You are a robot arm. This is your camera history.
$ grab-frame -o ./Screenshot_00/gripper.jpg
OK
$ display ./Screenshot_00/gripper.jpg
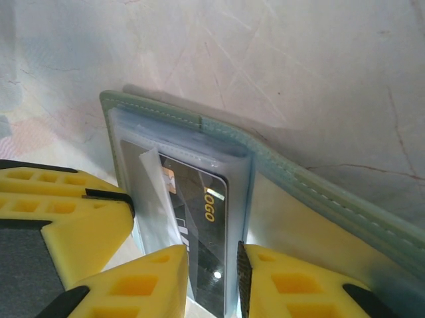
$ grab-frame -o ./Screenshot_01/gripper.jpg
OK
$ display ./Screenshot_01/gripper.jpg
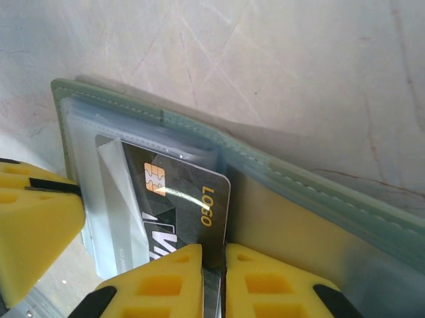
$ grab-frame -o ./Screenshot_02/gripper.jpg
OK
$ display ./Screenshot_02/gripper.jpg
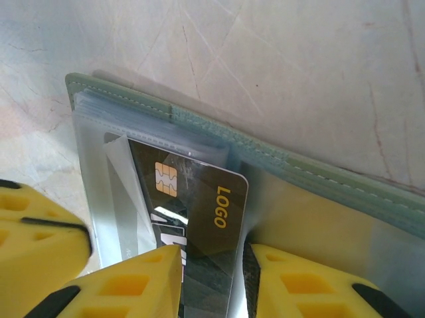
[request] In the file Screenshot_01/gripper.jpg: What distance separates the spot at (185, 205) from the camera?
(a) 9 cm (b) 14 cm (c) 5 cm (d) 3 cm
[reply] a
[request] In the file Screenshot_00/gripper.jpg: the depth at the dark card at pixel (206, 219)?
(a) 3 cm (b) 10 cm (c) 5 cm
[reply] b
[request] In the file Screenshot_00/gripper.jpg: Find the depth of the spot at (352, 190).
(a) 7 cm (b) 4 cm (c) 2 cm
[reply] a
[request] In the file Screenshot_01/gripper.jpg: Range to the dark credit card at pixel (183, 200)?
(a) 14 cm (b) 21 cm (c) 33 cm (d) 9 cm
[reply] d
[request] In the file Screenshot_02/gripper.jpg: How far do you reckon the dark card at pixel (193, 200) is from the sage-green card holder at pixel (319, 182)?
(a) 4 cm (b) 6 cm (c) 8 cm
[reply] a
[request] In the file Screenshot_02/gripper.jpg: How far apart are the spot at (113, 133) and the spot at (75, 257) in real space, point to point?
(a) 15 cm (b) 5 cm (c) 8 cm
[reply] b
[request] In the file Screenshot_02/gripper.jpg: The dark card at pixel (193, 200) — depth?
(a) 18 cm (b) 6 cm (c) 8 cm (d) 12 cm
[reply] c
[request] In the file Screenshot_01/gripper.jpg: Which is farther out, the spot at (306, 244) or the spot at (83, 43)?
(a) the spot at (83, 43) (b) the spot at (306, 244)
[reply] a
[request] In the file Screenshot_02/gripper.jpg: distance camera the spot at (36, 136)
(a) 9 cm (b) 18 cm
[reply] b
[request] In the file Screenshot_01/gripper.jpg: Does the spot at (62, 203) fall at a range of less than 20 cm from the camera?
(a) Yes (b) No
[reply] a
